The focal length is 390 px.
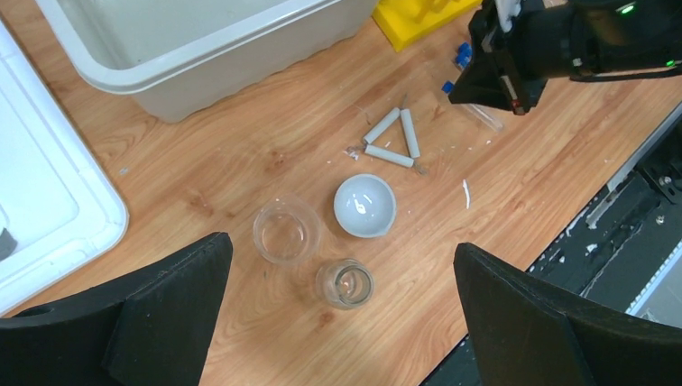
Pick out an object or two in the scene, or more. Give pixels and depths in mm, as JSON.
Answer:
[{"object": "white round dish", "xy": [365, 206], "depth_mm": 401}]

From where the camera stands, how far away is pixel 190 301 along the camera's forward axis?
11.2 centimetres

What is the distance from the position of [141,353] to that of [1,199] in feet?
1.240

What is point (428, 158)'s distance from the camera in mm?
443

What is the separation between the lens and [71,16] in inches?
10.56

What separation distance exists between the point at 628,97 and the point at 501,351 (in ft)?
1.841

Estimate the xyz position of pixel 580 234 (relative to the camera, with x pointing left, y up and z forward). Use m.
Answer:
(-0.287, -0.050, 0.462)

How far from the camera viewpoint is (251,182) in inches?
15.75

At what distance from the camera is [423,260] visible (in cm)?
42.0

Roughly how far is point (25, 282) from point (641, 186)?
68.7cm

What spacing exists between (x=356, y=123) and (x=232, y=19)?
17.7 centimetres

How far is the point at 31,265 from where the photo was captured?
34.4 cm

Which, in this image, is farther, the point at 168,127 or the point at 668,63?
the point at 168,127

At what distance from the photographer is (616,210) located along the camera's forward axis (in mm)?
478

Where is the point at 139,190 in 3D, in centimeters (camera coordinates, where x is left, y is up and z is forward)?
(19.7, 0.2, 37.8)

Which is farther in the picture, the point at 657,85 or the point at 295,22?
the point at 657,85

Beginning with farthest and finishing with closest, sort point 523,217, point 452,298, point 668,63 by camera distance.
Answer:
point 523,217
point 452,298
point 668,63

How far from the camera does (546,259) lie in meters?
0.448
